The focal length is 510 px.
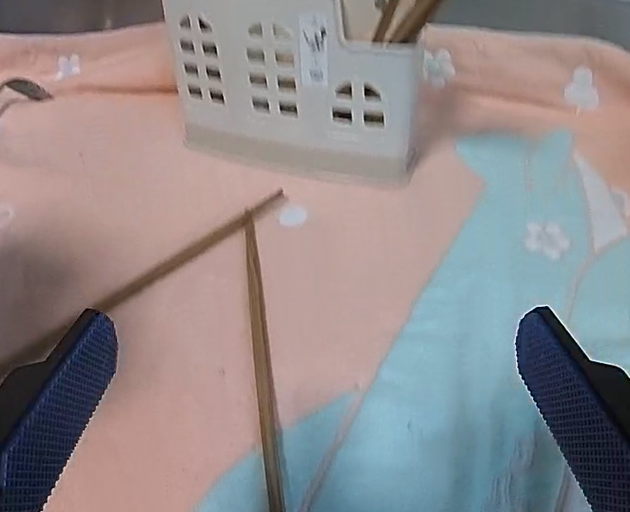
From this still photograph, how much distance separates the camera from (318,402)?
242 mm

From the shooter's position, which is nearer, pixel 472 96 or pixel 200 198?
pixel 200 198

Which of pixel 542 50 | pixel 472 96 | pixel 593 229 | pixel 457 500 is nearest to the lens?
pixel 457 500

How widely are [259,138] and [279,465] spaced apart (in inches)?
9.58

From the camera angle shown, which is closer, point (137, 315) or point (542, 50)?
point (137, 315)

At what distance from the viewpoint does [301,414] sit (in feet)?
0.780

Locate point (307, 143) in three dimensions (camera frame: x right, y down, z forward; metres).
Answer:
(-0.006, -0.081, 0.363)

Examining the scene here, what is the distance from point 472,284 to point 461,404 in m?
0.084

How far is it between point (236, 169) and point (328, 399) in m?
0.210

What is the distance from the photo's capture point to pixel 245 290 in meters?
0.298

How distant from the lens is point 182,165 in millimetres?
394

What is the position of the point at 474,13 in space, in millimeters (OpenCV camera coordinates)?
(146, -212, 403)

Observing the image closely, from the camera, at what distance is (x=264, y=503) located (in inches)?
8.06

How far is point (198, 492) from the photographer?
20.8 cm

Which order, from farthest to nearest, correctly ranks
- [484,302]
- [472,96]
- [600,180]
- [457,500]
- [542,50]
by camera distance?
[472,96] > [542,50] > [600,180] > [484,302] > [457,500]

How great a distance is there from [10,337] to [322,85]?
0.259m

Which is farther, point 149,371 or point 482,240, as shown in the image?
point 482,240

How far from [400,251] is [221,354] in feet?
0.420

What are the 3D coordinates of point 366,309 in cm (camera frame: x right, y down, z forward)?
(2.9, 3.0, 28.4)

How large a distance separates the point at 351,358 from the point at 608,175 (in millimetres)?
272

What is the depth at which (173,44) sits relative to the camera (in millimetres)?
354

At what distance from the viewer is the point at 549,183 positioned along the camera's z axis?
36.3cm

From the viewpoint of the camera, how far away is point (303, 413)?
0.783 ft
